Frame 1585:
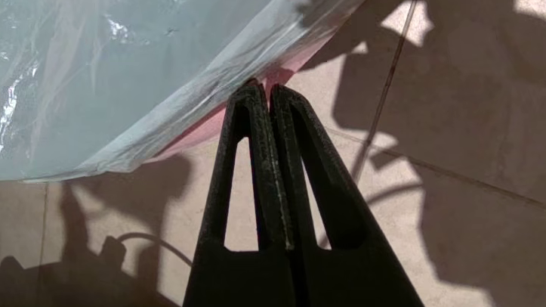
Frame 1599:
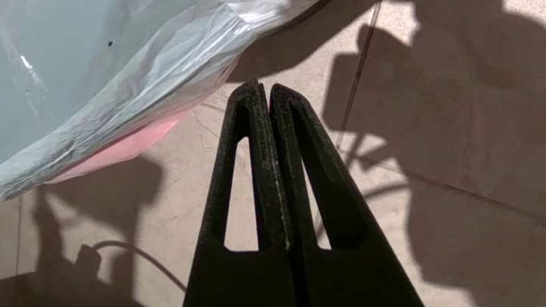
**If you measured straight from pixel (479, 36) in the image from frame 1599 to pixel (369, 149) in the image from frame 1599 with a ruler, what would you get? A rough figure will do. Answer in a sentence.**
The actual distance between pixel (479, 36) in the image from frame 1599 and pixel (369, 149) in the image from frame 1599 is close to 4 inches.

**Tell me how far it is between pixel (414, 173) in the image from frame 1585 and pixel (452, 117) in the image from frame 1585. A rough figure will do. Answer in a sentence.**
The real-world distance between pixel (414, 173) in the image from frame 1585 and pixel (452, 117) in the image from frame 1585 is approximately 2 inches.

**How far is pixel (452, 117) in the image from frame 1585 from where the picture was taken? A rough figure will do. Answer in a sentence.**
The depth at pixel (452, 117) in the image from frame 1585 is 14 inches.

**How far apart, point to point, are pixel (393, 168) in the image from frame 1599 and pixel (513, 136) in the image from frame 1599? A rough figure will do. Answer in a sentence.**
The Euclidean distance from pixel (393, 168) in the image from frame 1599 to pixel (513, 136) in the image from frame 1599 measures 3 inches.

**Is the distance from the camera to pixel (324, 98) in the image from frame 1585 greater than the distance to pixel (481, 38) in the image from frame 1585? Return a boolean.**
true

